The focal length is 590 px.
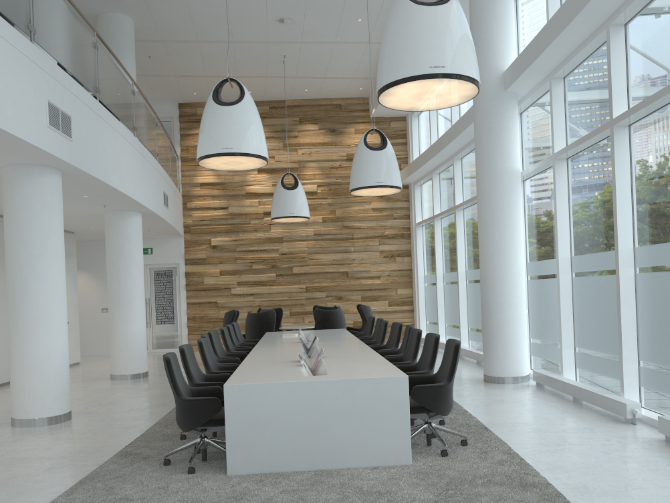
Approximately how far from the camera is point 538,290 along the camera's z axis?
9.11m

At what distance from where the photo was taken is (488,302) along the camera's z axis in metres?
8.80

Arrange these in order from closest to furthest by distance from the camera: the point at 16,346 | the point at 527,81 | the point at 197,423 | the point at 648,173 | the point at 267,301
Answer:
1. the point at 197,423
2. the point at 648,173
3. the point at 16,346
4. the point at 527,81
5. the point at 267,301

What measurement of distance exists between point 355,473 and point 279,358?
83.9 inches

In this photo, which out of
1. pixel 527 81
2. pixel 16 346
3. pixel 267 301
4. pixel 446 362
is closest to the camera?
pixel 446 362

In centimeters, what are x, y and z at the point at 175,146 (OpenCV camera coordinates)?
(-430, -283, 1623)

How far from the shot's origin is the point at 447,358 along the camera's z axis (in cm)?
541

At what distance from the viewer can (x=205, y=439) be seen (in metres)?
5.05

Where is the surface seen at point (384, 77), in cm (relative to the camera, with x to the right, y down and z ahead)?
(40, -142, 497)

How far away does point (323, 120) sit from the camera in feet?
53.6

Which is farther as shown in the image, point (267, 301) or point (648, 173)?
point (267, 301)

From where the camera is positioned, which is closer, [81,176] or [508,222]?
[81,176]

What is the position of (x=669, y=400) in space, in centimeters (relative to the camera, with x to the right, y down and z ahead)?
(330, 147, 575)

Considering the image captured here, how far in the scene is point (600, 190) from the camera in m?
7.18

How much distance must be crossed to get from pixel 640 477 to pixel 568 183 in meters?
4.69

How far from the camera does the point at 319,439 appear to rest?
4.71 meters

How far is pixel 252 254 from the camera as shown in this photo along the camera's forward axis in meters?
16.1

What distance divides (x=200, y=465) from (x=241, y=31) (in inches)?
374

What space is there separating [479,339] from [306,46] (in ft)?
23.5

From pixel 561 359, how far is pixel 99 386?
7.39 m

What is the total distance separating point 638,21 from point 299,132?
35.7 feet

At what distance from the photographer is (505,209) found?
8756 millimetres

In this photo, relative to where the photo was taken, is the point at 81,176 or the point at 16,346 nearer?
the point at 16,346
